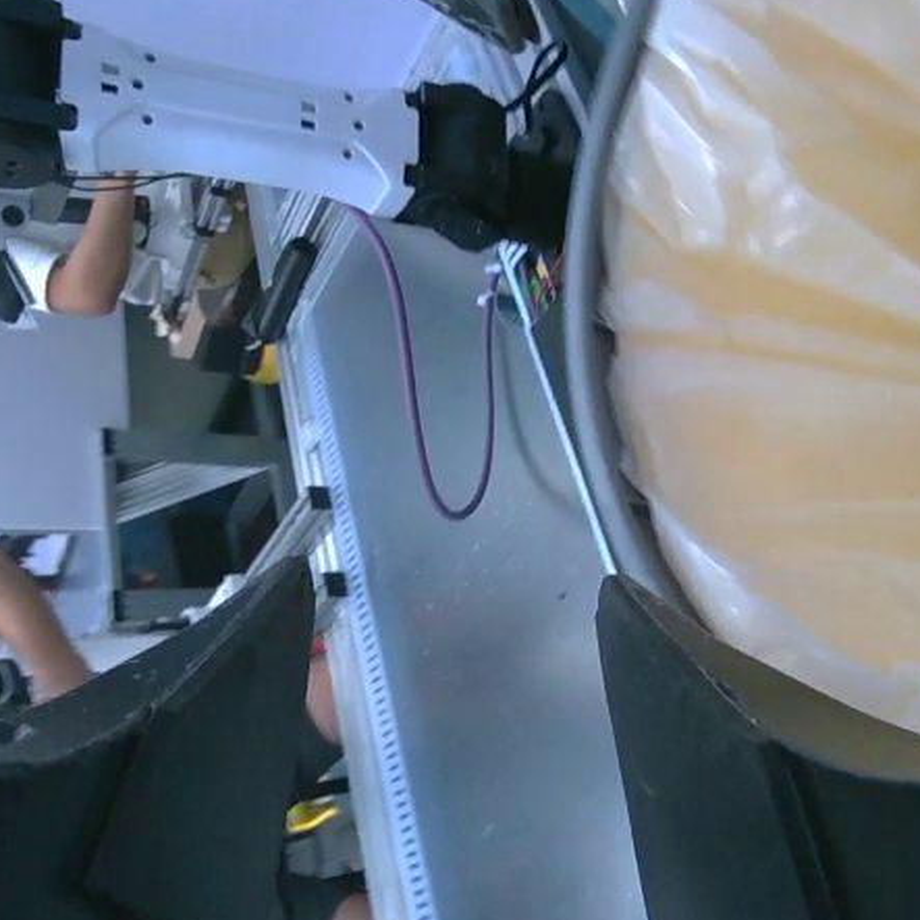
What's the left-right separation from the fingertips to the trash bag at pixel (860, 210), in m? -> right 0.095 m
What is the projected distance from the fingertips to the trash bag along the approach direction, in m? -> 0.086 m
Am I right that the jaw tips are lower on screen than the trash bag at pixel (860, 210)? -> yes
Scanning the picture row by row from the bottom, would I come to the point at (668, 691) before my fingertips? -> yes
